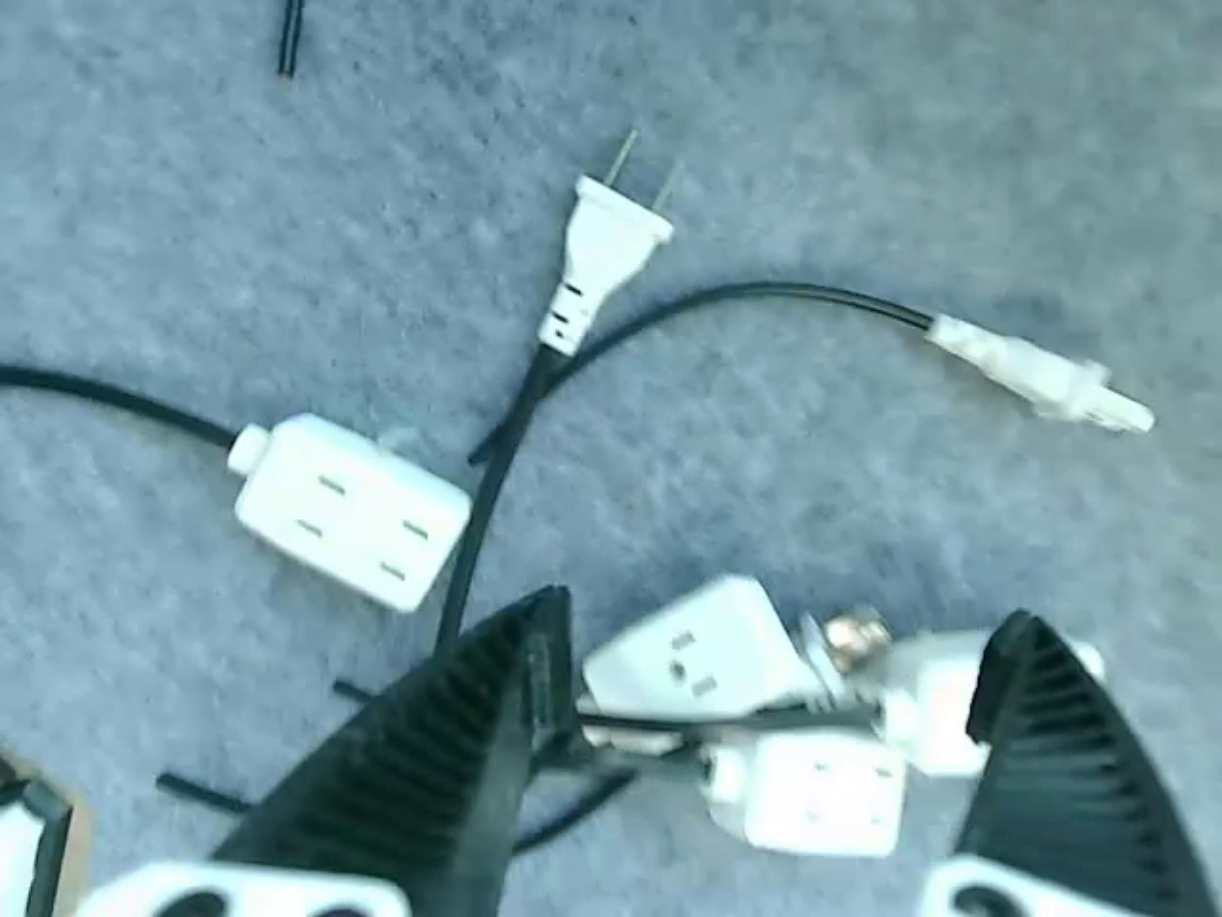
The white outlet block width?
(A) 3 cm
(B) 2 cm

A

What length does the white outlet block have?
(A) 4 cm
(B) 6 cm
(C) 3 cm
(D) 2 cm

B

how far between the white outlet block at x=354, y=505 and the loose two-prong plug at x=608, y=237
(A) 9 cm
(B) 16 cm
(C) 31 cm

A

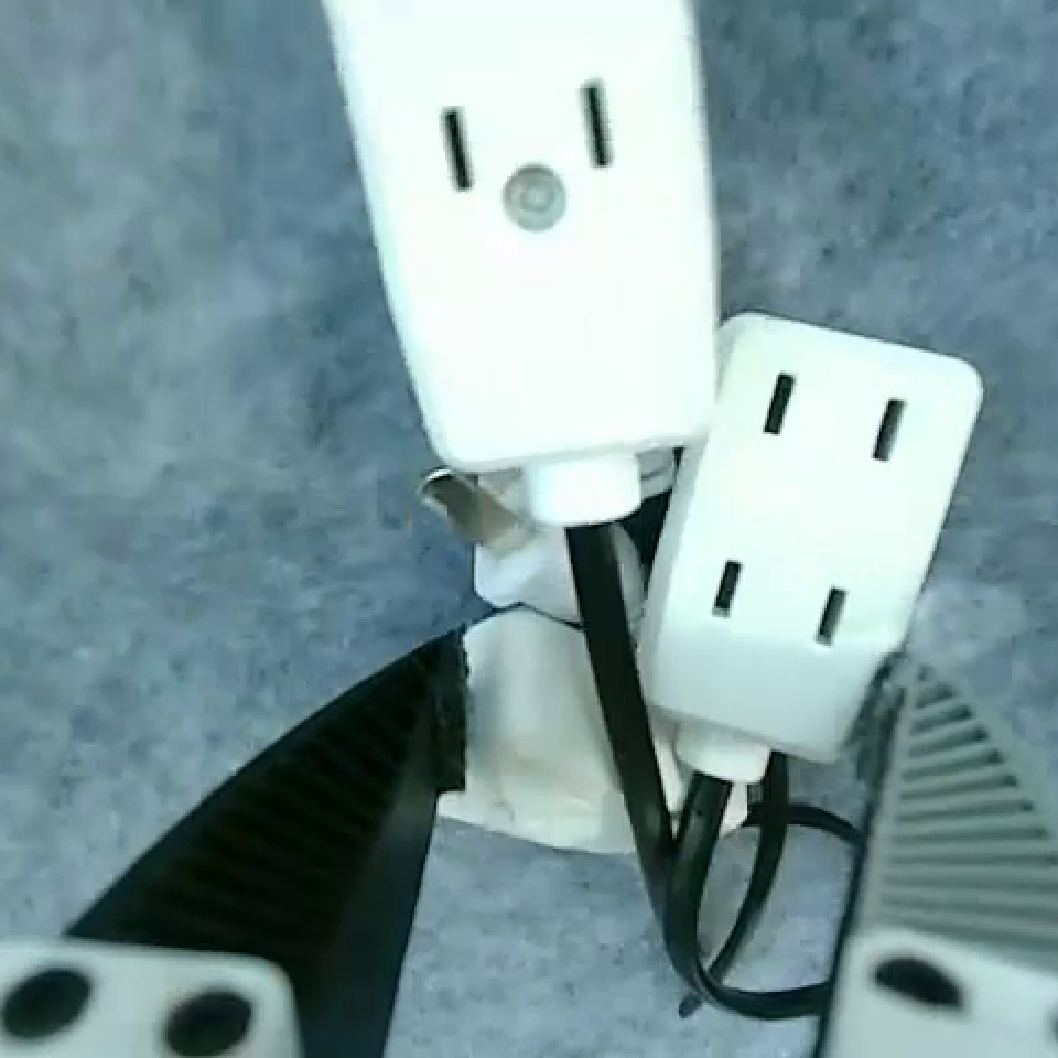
The small outlet block at x=805, y=530 width? Round it.

3 cm

What length does the small outlet block at x=805, y=530 have? Round it.

5 cm

how far between the small outlet block at x=805, y=530 and the white plug at x=527, y=748
(A) 4 cm
(B) 3 cm

A

